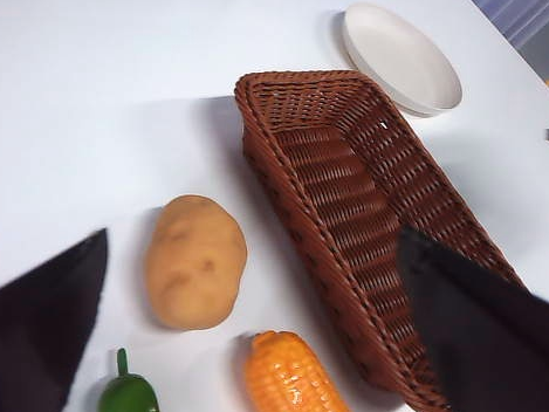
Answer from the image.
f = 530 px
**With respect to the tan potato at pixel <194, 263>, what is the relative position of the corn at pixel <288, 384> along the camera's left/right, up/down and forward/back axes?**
right: 56 mm, down: 71 mm, back: 0 mm

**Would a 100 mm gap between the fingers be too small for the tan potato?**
no

